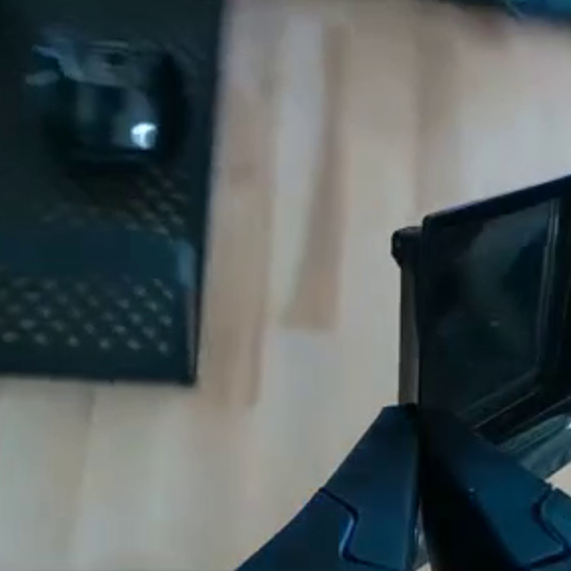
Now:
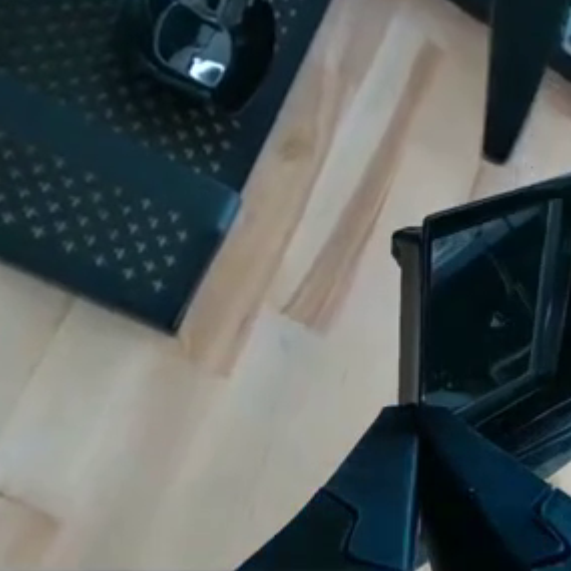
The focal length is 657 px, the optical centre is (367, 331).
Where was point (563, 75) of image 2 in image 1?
[462, 4]
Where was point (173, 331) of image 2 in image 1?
[191, 382]
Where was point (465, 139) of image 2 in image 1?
[402, 109]
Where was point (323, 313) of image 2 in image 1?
[322, 313]
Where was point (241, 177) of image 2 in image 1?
[199, 220]
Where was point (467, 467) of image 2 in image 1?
on the gripper
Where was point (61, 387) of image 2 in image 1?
[112, 467]
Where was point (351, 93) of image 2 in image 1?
[275, 103]
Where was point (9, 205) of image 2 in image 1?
[6, 325]
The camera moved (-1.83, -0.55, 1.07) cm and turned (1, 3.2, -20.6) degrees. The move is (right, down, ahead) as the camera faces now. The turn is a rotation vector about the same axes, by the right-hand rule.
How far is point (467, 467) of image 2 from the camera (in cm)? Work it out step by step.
In image 1: it moves with the camera, so can't triangulate
Depth by eye ≈ 8.4 cm
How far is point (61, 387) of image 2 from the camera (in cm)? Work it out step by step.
In image 1: (112, 467)
Lens distortion: small
With the camera's turn undone = (112, 467) rotated by (-1, -3.2, 20.6) degrees = (34, 374)
Parallax in x = 34 - 61 = -27 px
Pixels from centre = 34 - 367 = -333 px
Depth = (focal length · move right - pixels from centre · move ahead) / parallax = (657 · (-1.83) - (-333) · 1.07) / (-27) = (-1202.31 - (-356.31)) / (-27) = -846 / (-27) = 31.3 cm
